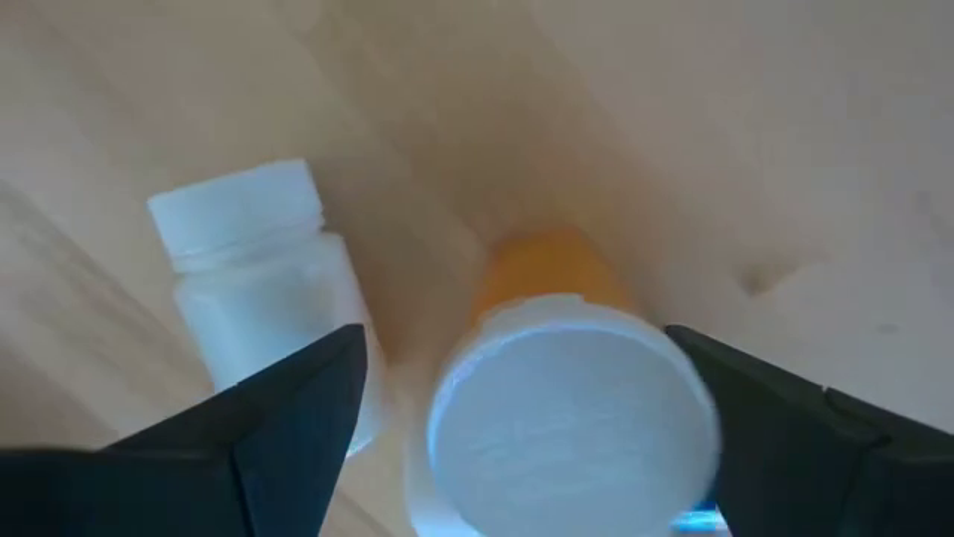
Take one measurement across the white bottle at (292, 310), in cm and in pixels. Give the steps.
Physical size ≈ 3.8 cm
Opposite edges: (198, 342), (357, 289)
Size in the image = √((357 - 198)² + (342 - 289)²) = 168 px
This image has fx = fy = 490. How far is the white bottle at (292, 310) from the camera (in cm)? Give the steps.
Depth = focal length · physical size / size in the image = 490 · 3.8 / 168 = 11.1 cm
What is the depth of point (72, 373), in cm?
15.8
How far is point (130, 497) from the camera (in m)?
0.042
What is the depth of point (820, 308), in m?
0.130
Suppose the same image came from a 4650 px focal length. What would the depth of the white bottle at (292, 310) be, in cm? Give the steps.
Depth = focal length · physical size / size in the image = 4650 · 3.8 / 168 = 105.2 cm
